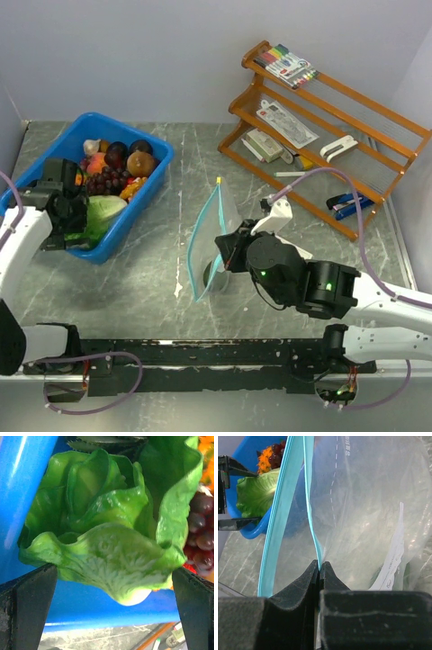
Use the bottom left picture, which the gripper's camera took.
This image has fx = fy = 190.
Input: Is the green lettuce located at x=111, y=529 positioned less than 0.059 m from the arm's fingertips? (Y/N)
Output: Y
